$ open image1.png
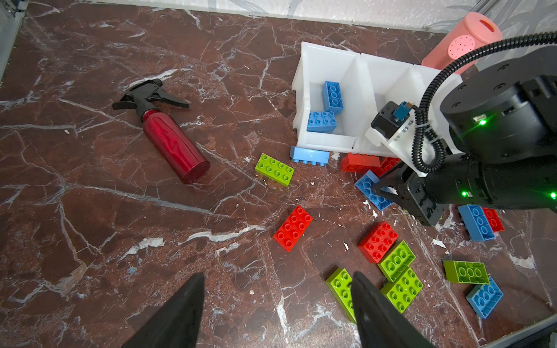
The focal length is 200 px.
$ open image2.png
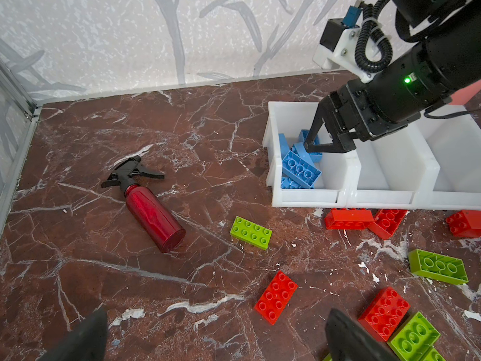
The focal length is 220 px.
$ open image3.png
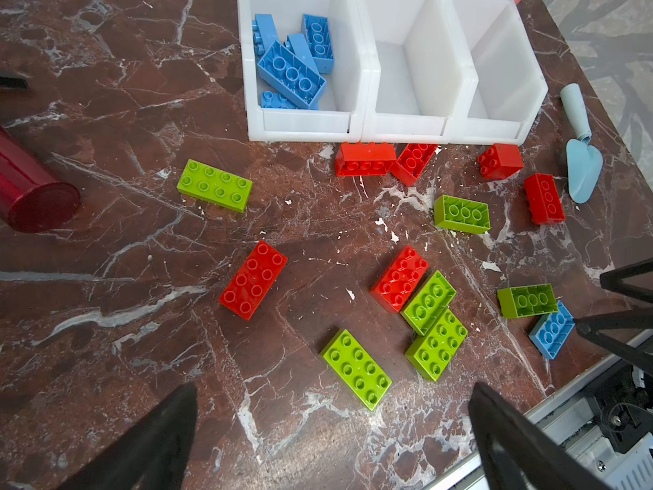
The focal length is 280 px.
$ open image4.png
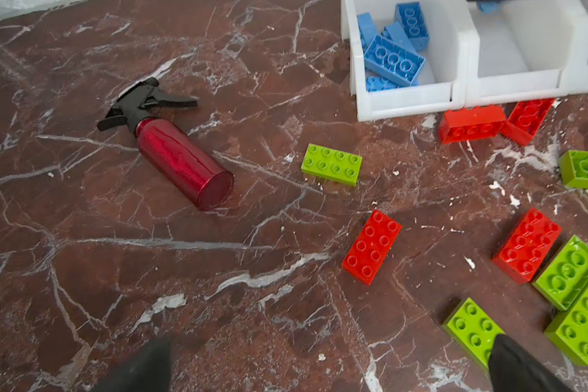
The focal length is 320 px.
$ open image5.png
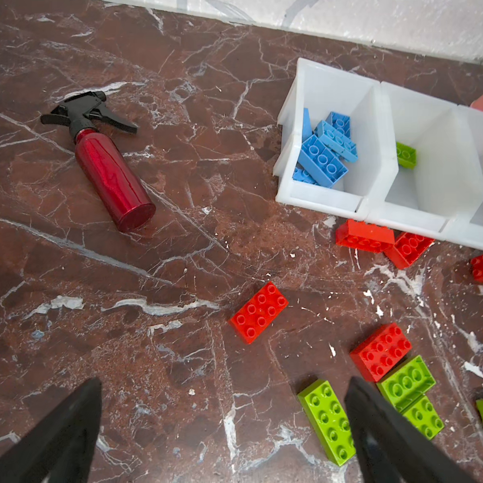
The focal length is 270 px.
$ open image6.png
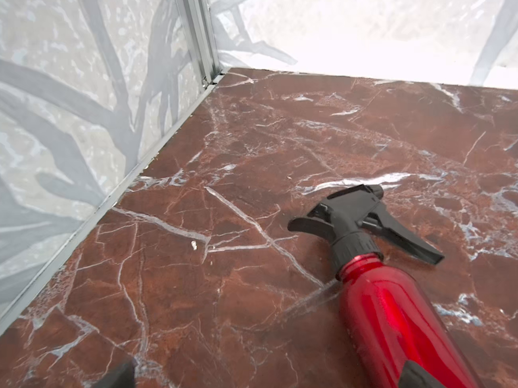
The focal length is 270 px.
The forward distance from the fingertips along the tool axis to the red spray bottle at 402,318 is 3.4 cm.
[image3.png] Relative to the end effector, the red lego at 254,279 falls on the left.
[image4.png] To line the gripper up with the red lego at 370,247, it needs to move 4.3 cm to the right.
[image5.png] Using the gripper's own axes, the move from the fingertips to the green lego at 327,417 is 10.7 cm to the right, 18.2 cm down and 10.5 cm forward.
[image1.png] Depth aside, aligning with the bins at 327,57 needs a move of 10.4 cm to the right and 10.5 cm up.
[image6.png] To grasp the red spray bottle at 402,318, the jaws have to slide right.
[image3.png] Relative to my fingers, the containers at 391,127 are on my right.
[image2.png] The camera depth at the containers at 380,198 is 36.3 cm.
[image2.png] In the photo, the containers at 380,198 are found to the right of the gripper.
